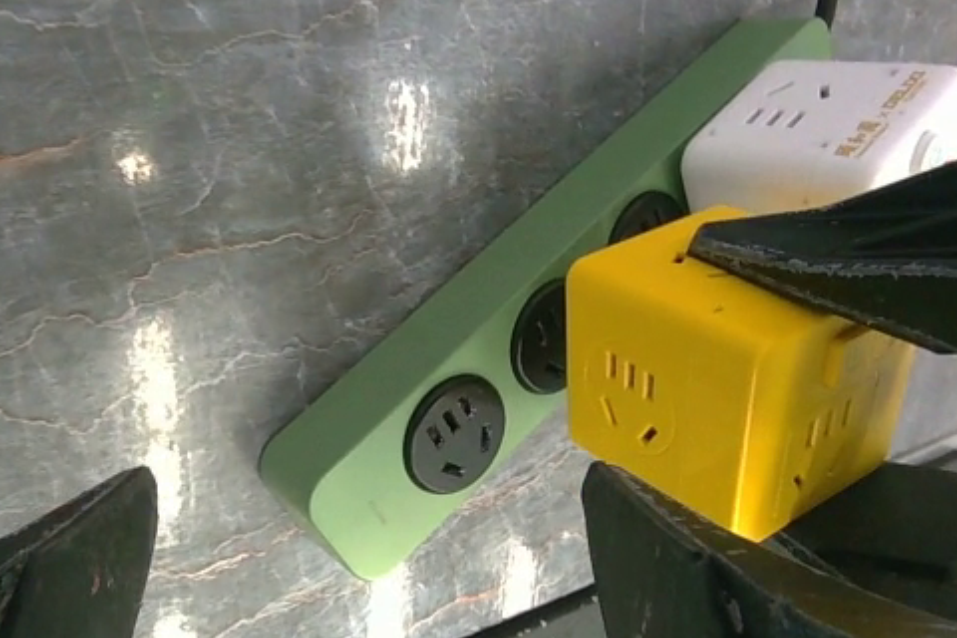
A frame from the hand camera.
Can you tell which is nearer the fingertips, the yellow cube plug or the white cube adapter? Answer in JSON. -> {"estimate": "yellow cube plug"}
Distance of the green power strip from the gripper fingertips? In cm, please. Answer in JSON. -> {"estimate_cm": 5.9}
